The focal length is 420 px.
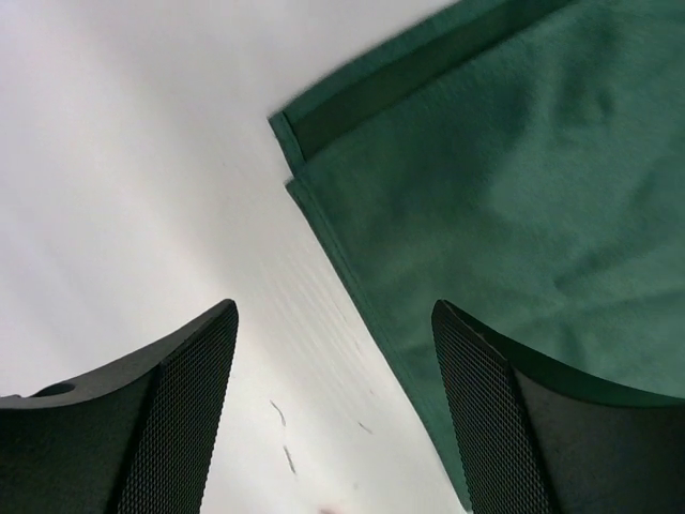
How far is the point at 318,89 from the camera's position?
0.171 m

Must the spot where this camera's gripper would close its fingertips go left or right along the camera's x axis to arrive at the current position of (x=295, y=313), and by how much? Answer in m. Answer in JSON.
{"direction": "left", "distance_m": 0.022}

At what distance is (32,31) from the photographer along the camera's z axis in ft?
0.621

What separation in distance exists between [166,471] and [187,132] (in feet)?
0.492

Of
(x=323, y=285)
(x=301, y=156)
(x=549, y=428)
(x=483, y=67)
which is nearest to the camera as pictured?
(x=549, y=428)

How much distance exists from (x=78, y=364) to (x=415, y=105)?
0.272 m

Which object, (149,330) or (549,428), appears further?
(149,330)

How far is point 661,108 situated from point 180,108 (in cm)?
19.2

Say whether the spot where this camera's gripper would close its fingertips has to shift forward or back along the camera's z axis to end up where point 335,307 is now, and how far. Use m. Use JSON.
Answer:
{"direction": "forward", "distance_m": 0.065}

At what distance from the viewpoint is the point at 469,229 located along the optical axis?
183 millimetres

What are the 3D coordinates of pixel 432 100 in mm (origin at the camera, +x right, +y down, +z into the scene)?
(35, -62, 164)

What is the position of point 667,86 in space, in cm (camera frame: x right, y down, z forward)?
(11.3, -6.1, 14.6)

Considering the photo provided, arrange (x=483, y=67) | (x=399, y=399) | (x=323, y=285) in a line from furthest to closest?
(x=399, y=399) > (x=323, y=285) > (x=483, y=67)

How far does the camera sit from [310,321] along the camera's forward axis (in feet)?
0.729

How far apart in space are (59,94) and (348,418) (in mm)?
226

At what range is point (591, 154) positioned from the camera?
16.0 cm

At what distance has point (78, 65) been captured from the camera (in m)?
0.191

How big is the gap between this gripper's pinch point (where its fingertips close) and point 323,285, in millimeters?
62

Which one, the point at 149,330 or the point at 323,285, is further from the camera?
the point at 149,330

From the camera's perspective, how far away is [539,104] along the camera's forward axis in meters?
0.157

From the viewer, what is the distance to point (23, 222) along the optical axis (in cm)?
23.9

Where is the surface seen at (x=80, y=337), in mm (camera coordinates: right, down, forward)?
(-170, 51, 270)

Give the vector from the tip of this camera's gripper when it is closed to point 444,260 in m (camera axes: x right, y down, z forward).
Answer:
(0.049, -0.018, 0.042)

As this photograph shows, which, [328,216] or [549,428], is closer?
[549,428]

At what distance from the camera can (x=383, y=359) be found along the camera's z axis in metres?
0.222

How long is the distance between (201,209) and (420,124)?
11.2cm
